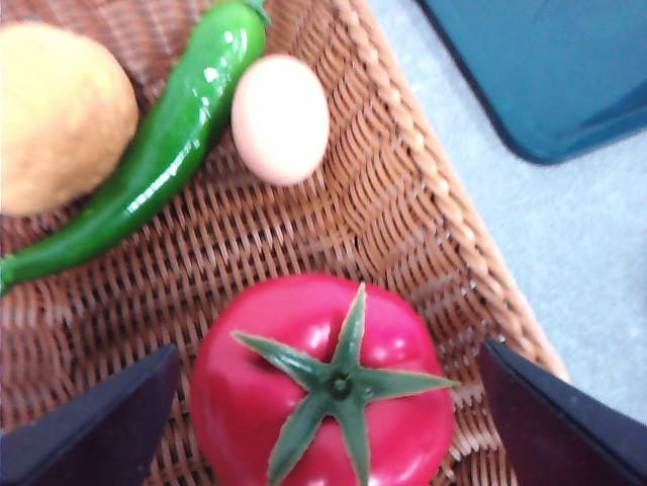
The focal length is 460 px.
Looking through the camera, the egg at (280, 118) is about 19.6 centimetres away.
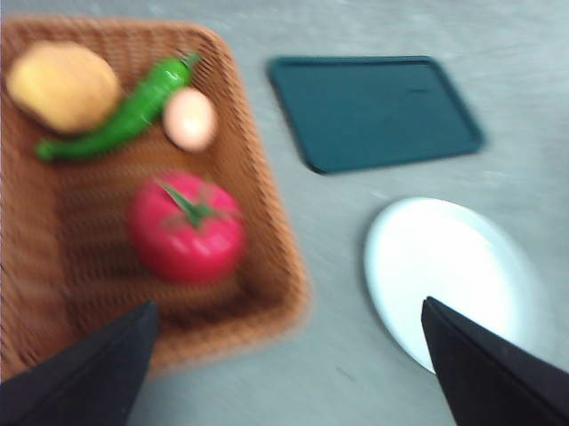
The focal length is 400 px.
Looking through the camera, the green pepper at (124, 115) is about 35.4 centimetres away.
